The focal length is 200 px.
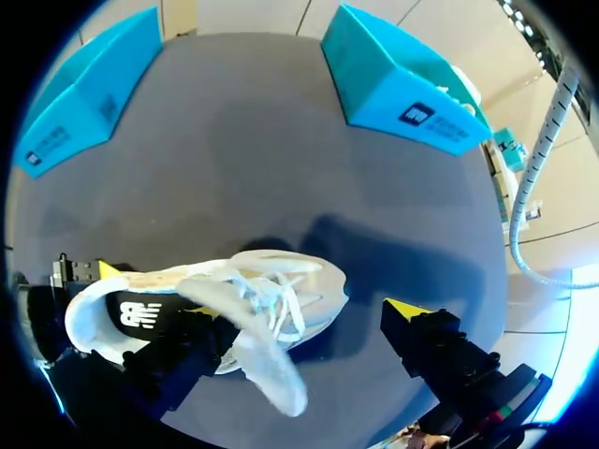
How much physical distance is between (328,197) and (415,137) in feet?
0.816

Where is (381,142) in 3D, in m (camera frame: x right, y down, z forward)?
(0.121, -0.154, 0.310)

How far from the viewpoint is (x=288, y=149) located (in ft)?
0.824

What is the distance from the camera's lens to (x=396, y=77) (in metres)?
0.181

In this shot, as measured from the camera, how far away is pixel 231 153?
22.5 centimetres

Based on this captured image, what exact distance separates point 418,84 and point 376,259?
0.262 metres

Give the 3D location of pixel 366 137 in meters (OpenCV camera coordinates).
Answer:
(0.091, -0.158, 0.301)

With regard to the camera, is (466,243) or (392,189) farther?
(466,243)

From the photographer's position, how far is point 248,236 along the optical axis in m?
0.217

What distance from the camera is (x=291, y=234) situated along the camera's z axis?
233 millimetres

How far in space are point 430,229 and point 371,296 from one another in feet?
0.576

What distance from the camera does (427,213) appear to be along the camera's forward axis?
12.50 inches

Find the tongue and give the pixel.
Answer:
(267, 360)

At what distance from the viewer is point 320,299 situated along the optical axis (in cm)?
15.8

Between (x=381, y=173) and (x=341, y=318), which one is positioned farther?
(x=381, y=173)

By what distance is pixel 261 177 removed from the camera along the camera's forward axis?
233mm

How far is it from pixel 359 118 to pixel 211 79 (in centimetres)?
26.7

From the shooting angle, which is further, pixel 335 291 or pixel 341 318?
pixel 341 318
